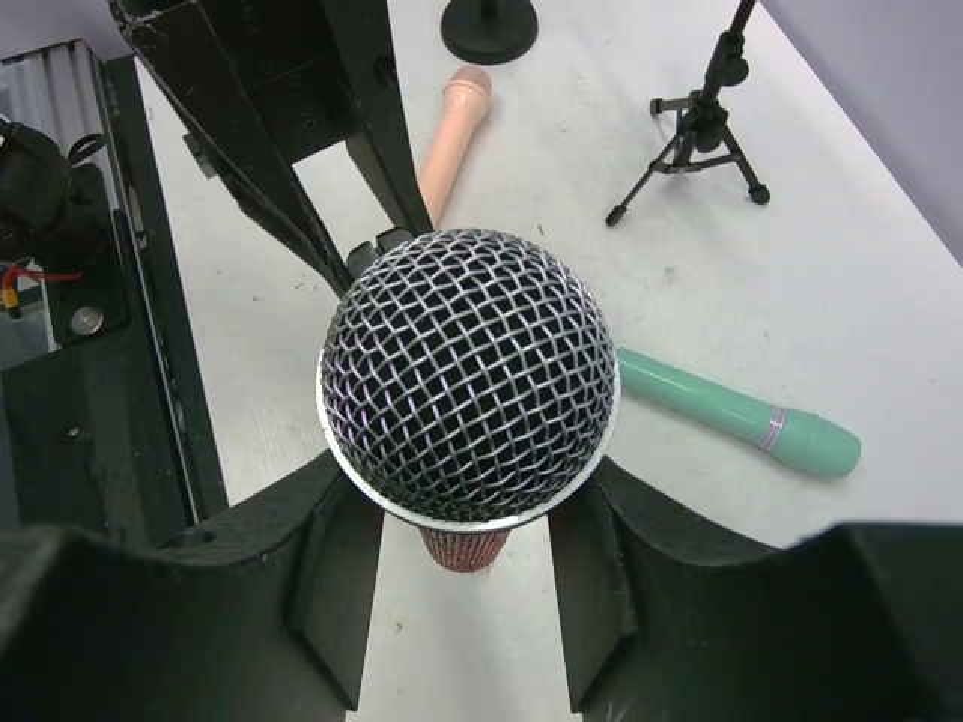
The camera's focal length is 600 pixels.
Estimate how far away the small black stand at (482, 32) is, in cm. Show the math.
Real size ≈ 10.6 cm
Opposite edges: (441, 32), (536, 32)
Apparent size = 536 − 441 = 95 px
Depth = focal length × real size ÷ apparent size = 600 × 10.6 ÷ 95 = 66.9 cm
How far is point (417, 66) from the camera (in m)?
0.656
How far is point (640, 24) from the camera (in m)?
0.667
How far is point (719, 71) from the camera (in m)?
0.445
